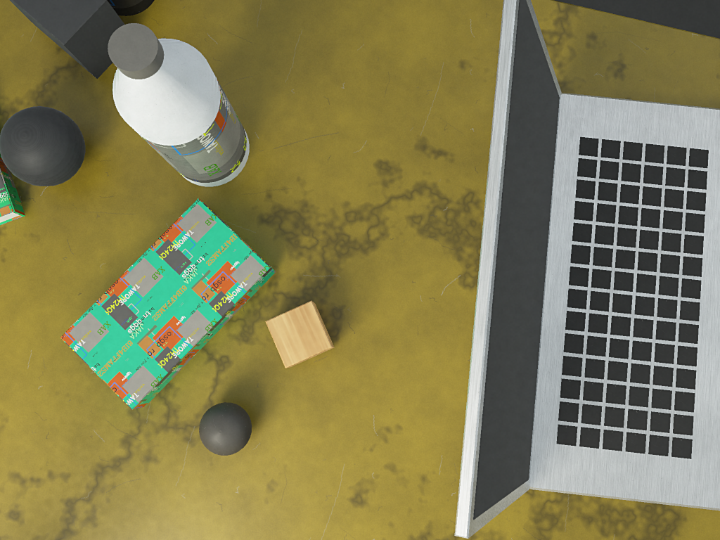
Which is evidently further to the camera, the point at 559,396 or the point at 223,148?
the point at 559,396

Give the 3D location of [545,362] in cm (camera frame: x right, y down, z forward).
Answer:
(15.6, 7.8, 60.7)

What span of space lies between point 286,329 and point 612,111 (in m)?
0.340

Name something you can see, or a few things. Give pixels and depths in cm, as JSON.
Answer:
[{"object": "laptop", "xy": [593, 296], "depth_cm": 61.2}, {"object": "ball", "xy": [42, 146], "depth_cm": 58.0}]

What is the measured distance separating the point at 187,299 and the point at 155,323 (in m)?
0.032

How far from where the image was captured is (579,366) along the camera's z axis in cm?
60.5

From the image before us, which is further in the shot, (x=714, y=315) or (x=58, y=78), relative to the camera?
(x=58, y=78)

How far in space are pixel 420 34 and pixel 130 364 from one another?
1.255ft

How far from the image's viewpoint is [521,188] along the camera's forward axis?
19.20 inches

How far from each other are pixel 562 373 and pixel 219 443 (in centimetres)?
28.8

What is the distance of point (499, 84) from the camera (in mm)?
436

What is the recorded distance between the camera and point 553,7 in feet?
2.150

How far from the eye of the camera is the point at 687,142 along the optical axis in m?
0.627

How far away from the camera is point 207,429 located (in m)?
0.576

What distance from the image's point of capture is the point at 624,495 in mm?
594

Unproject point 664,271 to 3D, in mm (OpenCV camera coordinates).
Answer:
(258, 1, 614)

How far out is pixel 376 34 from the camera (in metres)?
0.654

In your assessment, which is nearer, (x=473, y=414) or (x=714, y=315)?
(x=473, y=414)
